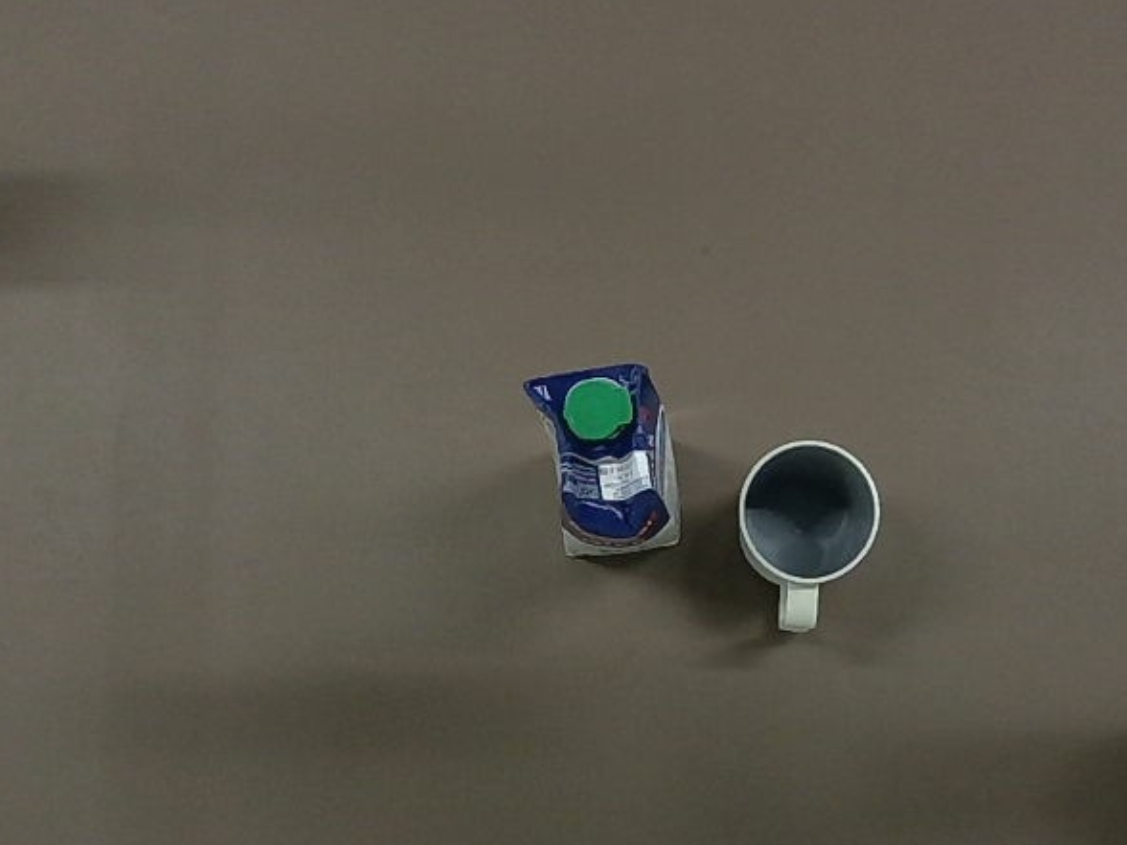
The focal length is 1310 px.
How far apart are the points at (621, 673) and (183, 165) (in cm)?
45.1
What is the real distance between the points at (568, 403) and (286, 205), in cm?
33.0
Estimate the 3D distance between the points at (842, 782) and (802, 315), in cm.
30.8
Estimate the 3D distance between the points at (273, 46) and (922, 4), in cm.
44.2
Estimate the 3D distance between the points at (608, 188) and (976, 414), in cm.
28.9
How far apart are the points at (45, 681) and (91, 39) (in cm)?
43.3
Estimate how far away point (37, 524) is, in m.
0.850
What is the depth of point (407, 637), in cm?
85.1
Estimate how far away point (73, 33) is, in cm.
89.2
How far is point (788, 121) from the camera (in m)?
0.884
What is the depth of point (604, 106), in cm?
88.9
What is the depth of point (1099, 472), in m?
0.856
